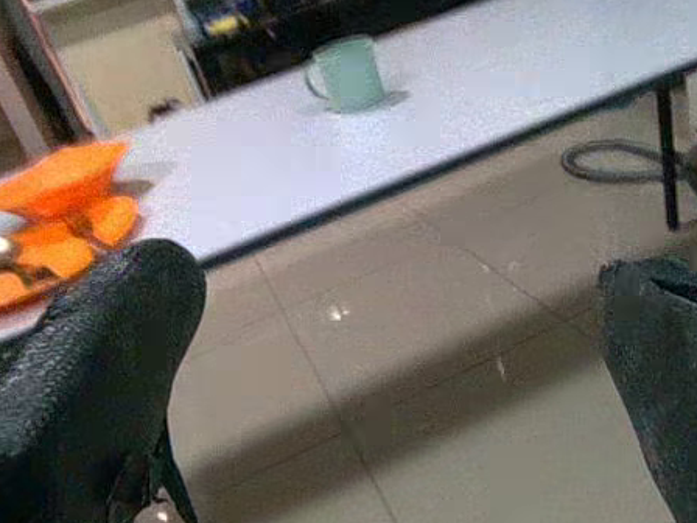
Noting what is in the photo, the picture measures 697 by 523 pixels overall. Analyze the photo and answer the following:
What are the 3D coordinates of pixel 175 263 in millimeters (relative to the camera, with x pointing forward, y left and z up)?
(88, 24, 0)

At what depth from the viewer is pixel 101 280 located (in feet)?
0.253

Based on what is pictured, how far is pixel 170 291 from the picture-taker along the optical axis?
0.087 m

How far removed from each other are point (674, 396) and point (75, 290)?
0.075 meters

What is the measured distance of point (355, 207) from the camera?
577 mm

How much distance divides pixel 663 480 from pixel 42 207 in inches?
28.77

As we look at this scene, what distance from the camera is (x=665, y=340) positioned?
82 mm

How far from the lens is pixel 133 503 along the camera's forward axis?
0.253ft

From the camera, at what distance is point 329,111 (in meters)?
0.870

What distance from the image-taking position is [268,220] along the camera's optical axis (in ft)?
1.933

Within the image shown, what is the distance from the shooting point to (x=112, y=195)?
80.1 centimetres

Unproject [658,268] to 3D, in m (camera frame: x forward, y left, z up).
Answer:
(0.088, -0.043, -0.001)

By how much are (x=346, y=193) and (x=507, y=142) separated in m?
0.162

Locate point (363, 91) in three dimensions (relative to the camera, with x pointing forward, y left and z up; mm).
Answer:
(817, -19, 222)

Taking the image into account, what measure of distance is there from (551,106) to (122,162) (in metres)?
0.624

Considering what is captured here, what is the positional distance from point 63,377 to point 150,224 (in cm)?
63.7

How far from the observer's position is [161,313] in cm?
8.5

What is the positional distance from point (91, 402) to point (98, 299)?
12 millimetres
